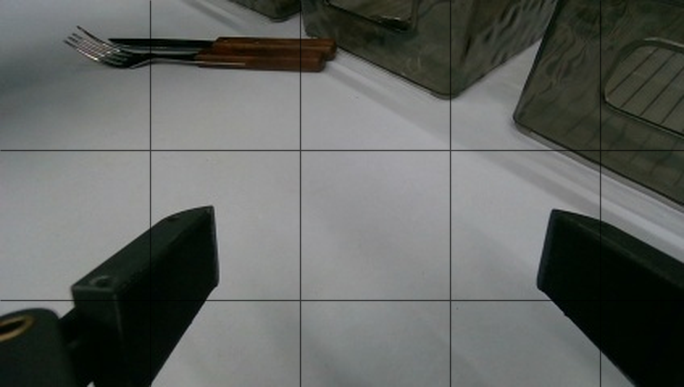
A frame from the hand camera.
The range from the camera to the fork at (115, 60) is 0.276 m.
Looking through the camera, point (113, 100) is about 0.244 m away.
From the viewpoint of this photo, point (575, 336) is 0.124 m away.
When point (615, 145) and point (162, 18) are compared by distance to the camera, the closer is point (615, 145).
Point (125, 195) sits 0.183 m from the camera.
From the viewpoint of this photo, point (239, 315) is 0.136 m away.
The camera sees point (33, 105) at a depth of 0.247 m.
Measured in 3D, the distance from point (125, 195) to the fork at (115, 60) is 0.157 m.
